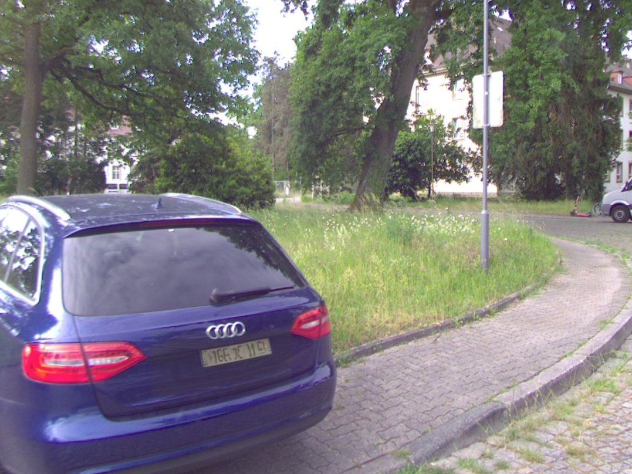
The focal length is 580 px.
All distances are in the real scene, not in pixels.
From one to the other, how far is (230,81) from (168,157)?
14011 mm

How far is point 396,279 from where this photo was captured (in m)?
6.96

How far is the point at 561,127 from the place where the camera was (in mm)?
34447

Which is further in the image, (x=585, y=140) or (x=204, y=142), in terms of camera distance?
(x=585, y=140)

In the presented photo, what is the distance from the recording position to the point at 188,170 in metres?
25.7

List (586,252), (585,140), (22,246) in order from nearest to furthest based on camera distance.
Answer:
(22,246) → (586,252) → (585,140)

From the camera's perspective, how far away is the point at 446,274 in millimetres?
7401

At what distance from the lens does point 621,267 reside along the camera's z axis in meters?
10.6

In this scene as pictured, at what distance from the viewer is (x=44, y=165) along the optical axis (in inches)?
1607

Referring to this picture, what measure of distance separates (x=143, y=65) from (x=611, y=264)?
17.8 meters

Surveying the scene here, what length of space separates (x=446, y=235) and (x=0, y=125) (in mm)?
39575

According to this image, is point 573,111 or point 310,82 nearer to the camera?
point 310,82

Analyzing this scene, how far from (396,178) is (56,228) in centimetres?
3888

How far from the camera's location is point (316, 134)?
78.2 ft

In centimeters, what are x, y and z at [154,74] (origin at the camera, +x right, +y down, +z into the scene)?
(-651, -630, 2300)

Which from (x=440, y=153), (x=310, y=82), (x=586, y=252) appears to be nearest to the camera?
(x=586, y=252)

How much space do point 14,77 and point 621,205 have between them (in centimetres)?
2589

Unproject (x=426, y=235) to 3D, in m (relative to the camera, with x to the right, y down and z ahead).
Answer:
(1.70, -0.03, 9.02)

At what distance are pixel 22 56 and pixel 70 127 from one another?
24279 mm

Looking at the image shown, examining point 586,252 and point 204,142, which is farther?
point 204,142

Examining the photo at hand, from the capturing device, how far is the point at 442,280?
23.4 ft

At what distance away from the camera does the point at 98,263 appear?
3277 millimetres

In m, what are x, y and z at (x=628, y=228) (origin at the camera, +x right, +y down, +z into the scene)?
(10.63, -0.29, 19.92)
